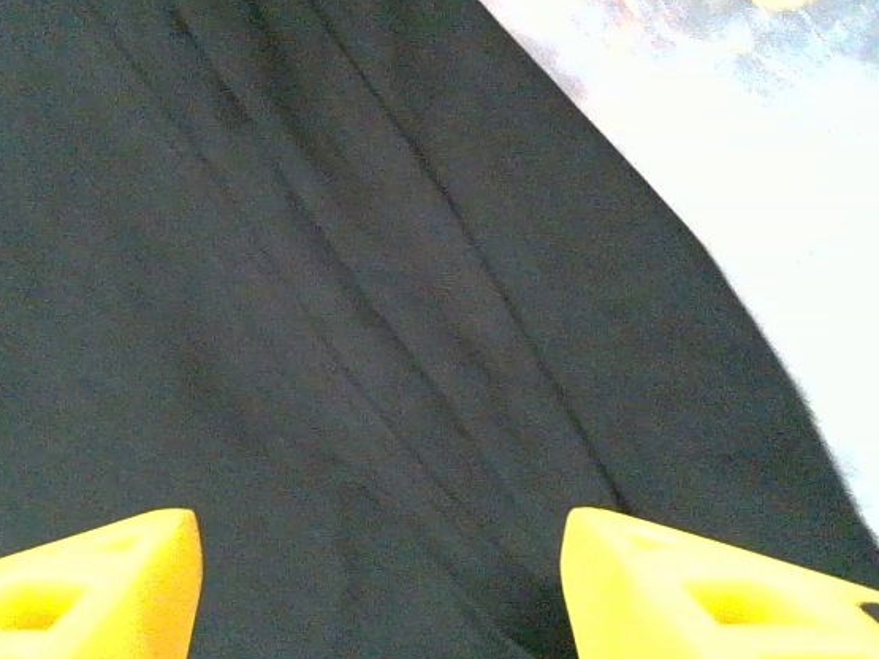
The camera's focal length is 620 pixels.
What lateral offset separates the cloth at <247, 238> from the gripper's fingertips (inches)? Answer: left 1.9 in
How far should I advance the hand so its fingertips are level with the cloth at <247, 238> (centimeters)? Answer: ~15.1 cm
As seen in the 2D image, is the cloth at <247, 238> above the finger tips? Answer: yes
